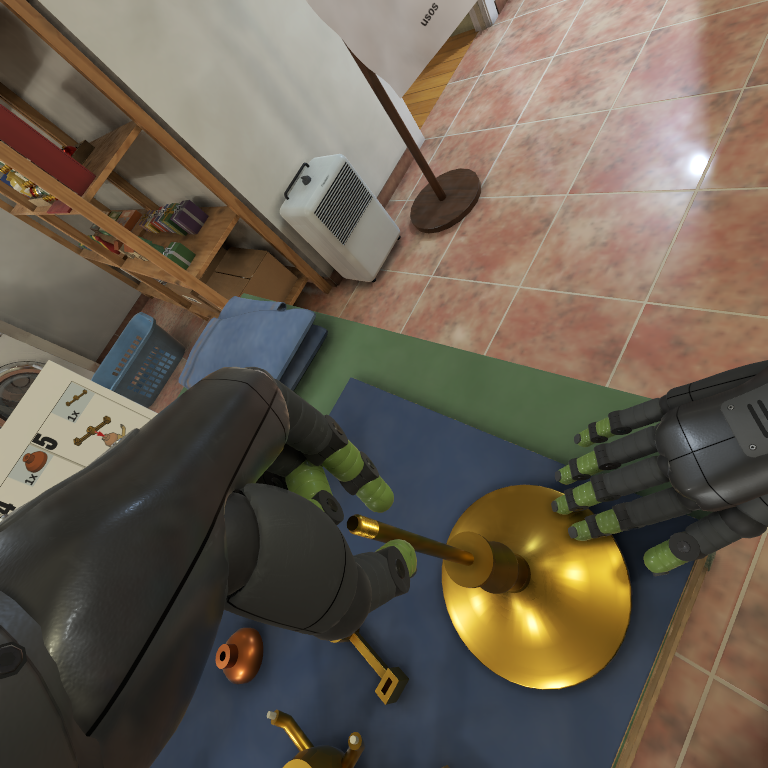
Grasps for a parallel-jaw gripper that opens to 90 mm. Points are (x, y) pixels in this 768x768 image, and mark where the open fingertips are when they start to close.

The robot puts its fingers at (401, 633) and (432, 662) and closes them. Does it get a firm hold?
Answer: No

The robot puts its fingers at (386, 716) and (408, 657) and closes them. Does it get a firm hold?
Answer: Yes

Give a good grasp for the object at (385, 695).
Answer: [[381, 668], [410, 702]]

